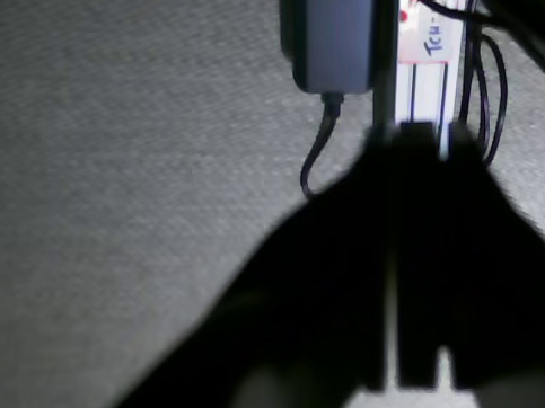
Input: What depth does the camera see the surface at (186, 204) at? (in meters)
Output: ~0.763 meters
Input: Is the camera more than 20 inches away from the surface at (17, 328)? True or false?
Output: true
